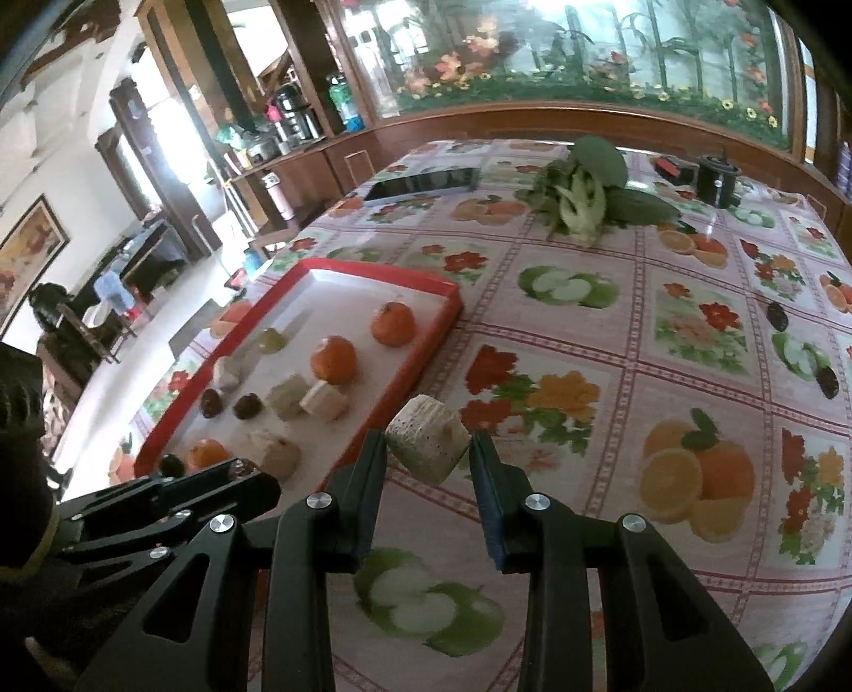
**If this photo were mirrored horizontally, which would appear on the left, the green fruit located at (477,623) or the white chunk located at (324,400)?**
the green fruit

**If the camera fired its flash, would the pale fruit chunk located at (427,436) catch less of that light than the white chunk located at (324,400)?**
no

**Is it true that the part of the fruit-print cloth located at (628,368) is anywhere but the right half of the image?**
no

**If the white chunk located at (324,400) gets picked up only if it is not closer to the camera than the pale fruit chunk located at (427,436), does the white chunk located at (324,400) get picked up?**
yes

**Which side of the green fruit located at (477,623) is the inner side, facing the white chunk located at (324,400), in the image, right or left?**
left

